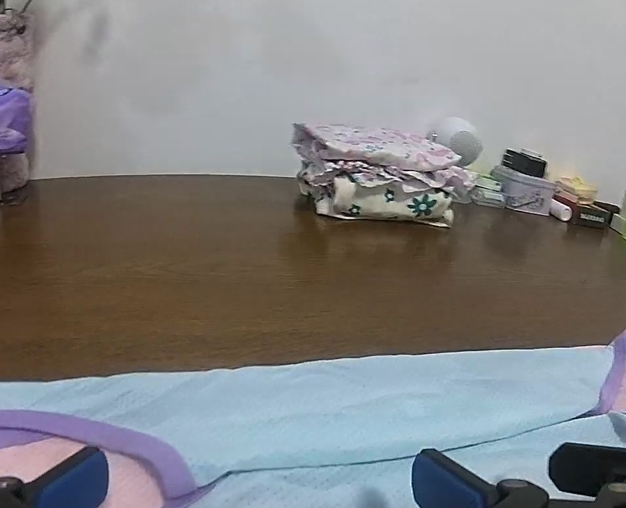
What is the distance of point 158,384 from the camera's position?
221 millimetres

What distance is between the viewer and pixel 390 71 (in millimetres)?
739

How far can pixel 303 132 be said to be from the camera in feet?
1.95

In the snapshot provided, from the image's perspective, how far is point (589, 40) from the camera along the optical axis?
79.6 centimetres

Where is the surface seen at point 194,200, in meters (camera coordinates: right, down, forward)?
(-0.138, -0.065, 0.562)

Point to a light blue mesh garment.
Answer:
(295, 422)

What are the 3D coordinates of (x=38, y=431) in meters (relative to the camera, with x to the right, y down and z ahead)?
(-0.120, 0.075, 0.179)

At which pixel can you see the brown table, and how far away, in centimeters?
[164,271], 36.6 centimeters

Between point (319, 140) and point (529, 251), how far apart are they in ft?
0.95

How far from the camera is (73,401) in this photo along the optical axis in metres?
0.20

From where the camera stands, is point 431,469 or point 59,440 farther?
point 59,440

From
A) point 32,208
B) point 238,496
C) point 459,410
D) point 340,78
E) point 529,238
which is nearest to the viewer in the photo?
point 238,496

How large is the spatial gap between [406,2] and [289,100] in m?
0.26

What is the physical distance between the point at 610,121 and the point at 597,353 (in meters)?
0.78

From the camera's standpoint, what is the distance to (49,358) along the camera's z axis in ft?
0.79

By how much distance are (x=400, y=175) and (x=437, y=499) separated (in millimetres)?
460

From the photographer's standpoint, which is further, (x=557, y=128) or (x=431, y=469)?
(x=557, y=128)

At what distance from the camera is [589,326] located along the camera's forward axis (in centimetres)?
38.7

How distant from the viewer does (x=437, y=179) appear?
566 mm
